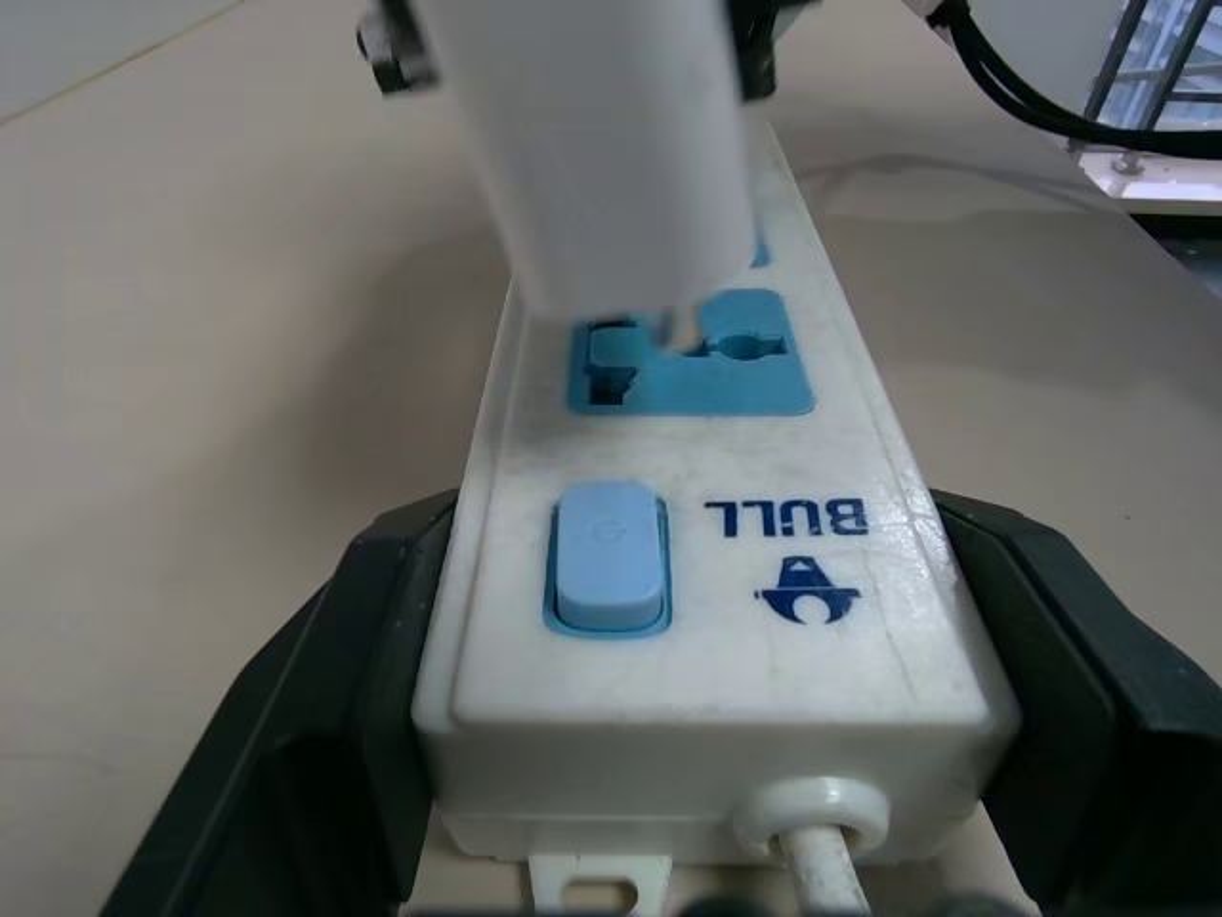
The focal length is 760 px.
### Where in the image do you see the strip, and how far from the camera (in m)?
(707, 631), 0.075 m

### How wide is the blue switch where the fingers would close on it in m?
0.012 m

